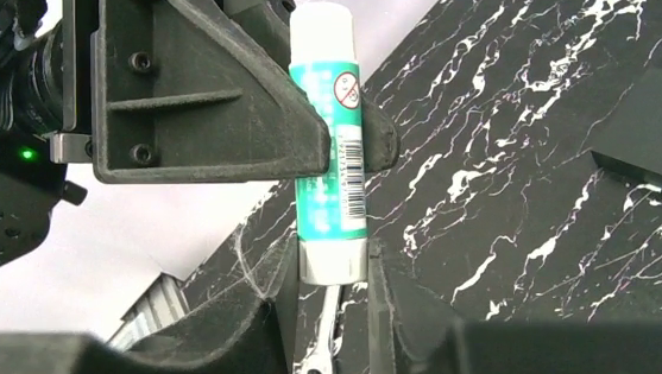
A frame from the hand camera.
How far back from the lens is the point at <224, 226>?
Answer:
0.784 meters.
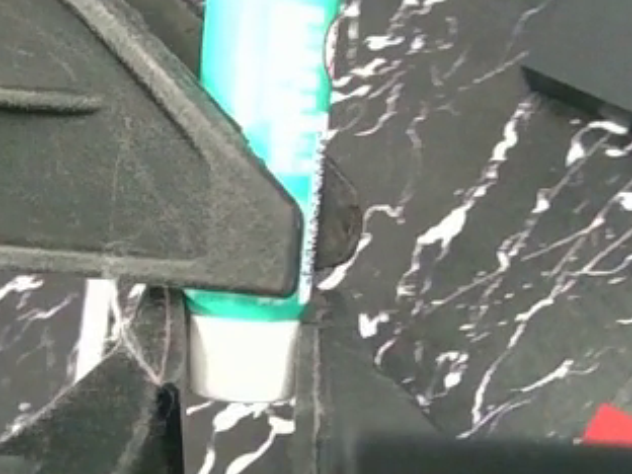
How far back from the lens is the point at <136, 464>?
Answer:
0.075 meters.
